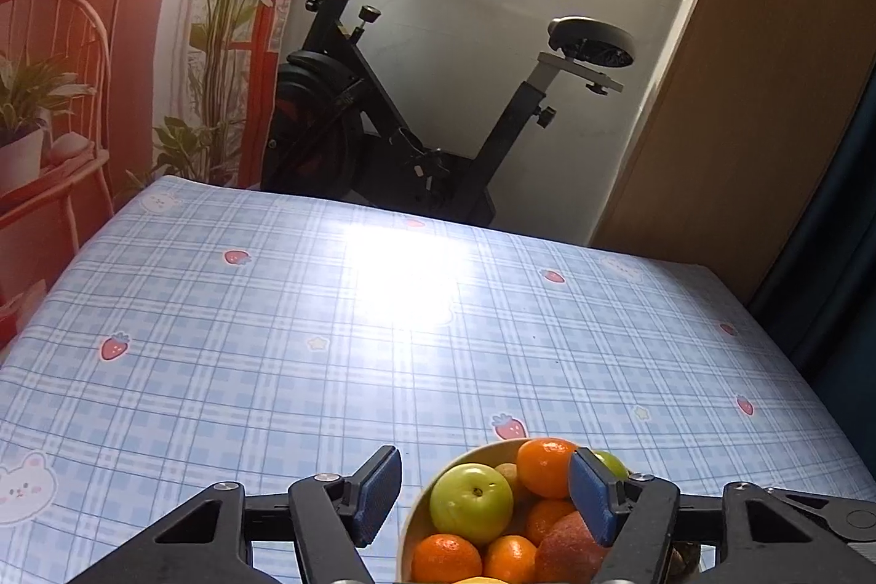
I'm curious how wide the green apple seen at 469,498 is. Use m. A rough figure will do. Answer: about 0.05m
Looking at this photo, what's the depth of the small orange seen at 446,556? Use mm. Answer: about 217mm
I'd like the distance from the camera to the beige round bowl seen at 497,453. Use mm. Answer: about 289mm
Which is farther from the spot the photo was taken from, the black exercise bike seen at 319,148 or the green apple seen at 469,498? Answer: the black exercise bike
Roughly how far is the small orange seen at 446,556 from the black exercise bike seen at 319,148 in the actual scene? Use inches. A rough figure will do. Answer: about 47in
